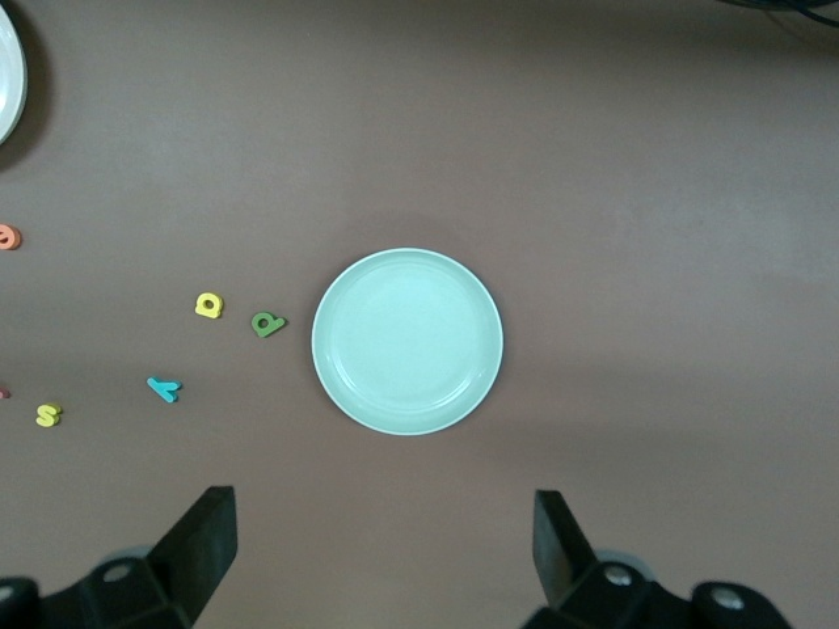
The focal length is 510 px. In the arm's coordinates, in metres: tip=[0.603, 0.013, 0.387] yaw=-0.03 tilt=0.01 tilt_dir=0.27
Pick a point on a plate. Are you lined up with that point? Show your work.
Plate: pixel (407, 330)
Going straight down, the gripper lands at: (406, 331)
Error right in the picture ≈ 0.001 m
Error up in the picture ≈ 0.000 m
Picture right, in the arm's axes = (cos(yaw), sin(yaw)) = (cos(-0.03), sin(-0.03)) = (1.000, -0.030)
Picture up, in the arm's axes = (-sin(yaw), cos(yaw)) = (0.030, 1.000)
Move = error right × picture right + error up × picture up = 0.001 × (1.000, -0.030) + 0.000 × (0.030, 1.000) = (0.001, 0.000) m
Goal = tip + move = (0.603, 0.013) + (0.001, 0.000) = (0.604, 0.013) m
Distance to move = √(0.001² + 0.000²) = 0.001 m
Lined up (within 0.02 m)? 0.001 < 0.02, so yes
